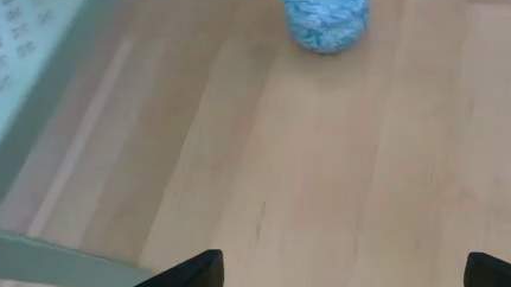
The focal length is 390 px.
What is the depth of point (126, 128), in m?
0.293
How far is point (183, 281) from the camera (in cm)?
8.3
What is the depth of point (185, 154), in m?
0.278
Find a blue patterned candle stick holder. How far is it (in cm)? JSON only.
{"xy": [325, 6], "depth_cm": 26.0}
